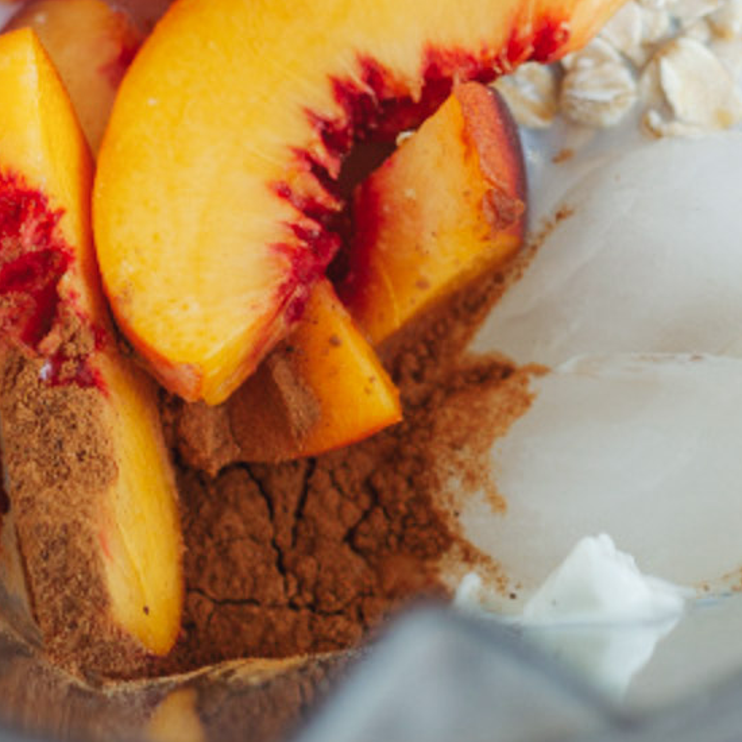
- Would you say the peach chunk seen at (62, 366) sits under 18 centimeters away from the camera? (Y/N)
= N
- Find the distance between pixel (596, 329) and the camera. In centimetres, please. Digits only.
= 28.1
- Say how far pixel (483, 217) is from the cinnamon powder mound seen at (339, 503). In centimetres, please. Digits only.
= 3.0
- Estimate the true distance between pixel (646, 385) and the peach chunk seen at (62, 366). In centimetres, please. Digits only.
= 5.4
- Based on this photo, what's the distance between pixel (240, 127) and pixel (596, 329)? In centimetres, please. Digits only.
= 4.1
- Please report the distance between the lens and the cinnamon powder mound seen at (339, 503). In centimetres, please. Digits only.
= 27.2
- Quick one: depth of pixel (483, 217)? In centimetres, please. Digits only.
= 27.6
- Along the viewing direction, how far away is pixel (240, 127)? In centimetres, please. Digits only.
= 27.1
